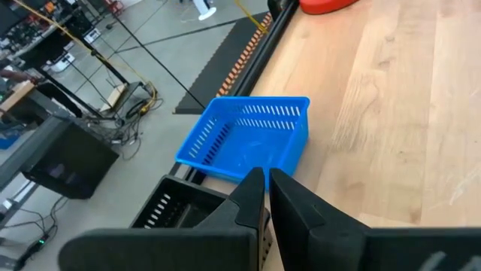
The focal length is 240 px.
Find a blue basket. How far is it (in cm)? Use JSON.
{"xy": [248, 139], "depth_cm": 34.6}
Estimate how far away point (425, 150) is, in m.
0.236
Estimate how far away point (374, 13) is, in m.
0.406
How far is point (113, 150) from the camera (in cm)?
217.1
